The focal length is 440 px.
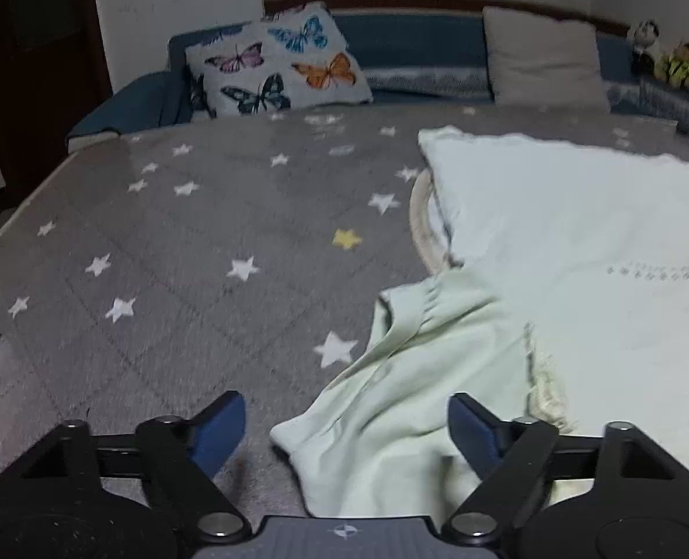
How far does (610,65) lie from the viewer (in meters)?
1.69

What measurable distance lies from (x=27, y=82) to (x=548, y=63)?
257.1 centimetres

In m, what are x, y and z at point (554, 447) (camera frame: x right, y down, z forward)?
(0.047, 0.037, 0.084)

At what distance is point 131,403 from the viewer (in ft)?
0.68

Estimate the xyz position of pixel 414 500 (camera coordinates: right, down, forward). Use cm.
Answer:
(2.8, 8.8, 15.7)

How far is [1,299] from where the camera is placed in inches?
11.08

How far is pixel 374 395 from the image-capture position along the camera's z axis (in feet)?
0.61

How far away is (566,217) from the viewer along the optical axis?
1.087 feet

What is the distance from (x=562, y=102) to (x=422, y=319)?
6.107ft

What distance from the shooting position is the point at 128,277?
0.29 metres

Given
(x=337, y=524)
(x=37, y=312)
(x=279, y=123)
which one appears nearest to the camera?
(x=337, y=524)

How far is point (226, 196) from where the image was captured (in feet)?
1.24

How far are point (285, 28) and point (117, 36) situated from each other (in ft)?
2.83

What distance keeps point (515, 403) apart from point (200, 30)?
1.95 metres

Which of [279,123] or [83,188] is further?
[279,123]

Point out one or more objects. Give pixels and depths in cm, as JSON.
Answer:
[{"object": "worktop", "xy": [169, 264], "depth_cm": 30.1}, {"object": "butterfly cushion", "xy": [274, 59], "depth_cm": 144.4}, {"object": "pale green shirt", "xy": [606, 258], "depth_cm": 28.7}]

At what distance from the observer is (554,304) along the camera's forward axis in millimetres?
245

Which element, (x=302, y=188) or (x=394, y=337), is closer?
(x=394, y=337)
